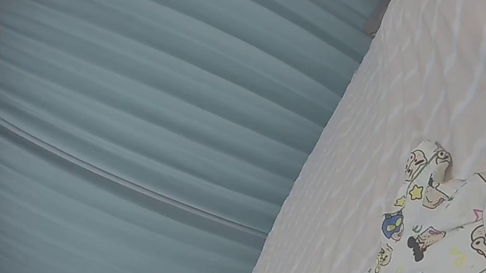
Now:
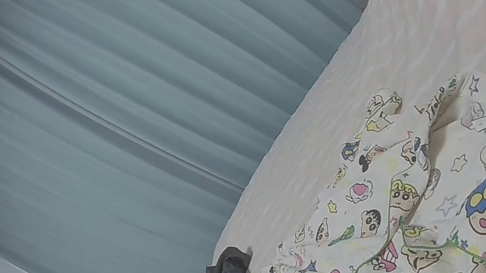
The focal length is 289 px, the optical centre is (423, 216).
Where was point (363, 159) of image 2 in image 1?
[413, 241]
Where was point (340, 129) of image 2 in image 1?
[371, 186]
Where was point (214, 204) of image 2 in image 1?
[237, 251]
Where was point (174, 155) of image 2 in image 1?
[190, 206]
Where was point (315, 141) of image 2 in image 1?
[340, 195]
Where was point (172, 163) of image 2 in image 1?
[189, 215]
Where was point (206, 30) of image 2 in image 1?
[208, 75]
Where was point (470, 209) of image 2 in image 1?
out of view
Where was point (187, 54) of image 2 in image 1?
[191, 102]
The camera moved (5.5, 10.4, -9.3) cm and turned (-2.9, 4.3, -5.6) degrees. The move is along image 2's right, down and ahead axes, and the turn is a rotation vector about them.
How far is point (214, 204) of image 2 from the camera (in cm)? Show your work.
Match in image 1: (237, 251)
Lens distortion: too large to triangulate
Estimated depth: about 165.6 cm
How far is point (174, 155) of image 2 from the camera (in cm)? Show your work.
Match in image 1: (190, 206)
Lens distortion: too large to triangulate
Estimated depth: about 138.5 cm
